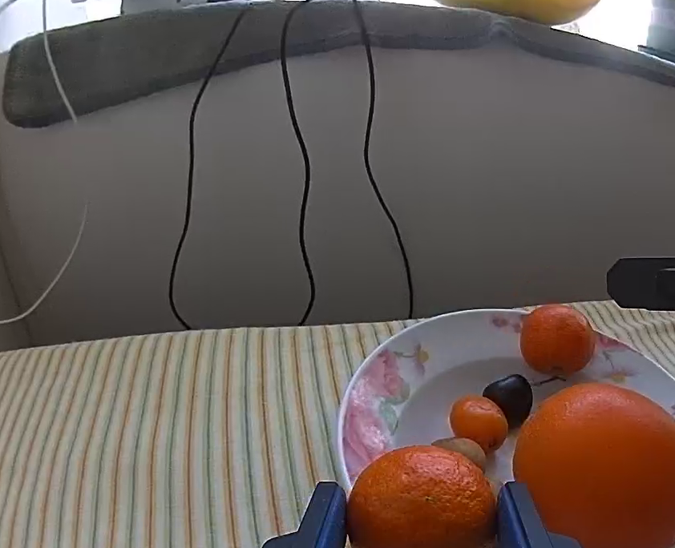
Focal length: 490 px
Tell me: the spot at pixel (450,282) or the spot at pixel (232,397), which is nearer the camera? spot at pixel (232,397)
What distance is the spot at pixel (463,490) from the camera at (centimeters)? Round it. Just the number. 10
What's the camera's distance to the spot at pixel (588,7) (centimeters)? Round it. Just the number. 38
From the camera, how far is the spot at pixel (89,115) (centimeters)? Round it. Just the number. 36
